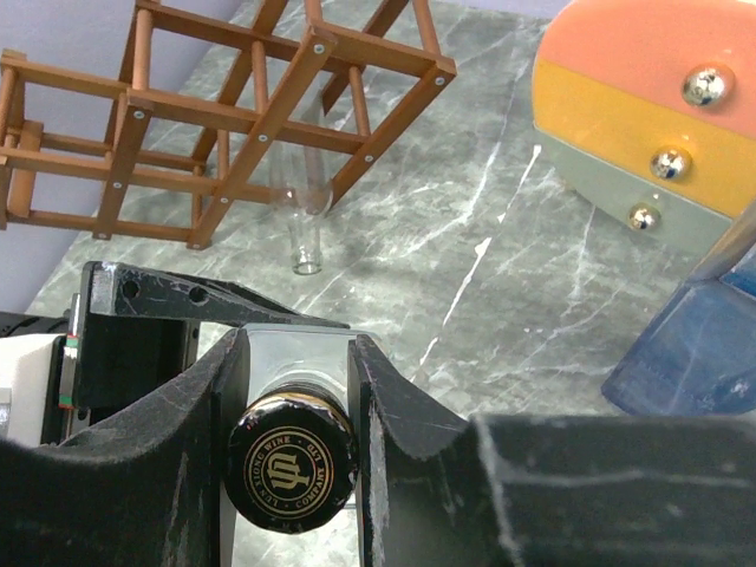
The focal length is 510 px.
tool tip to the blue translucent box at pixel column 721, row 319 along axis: 39 millimeters
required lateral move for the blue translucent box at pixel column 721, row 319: right
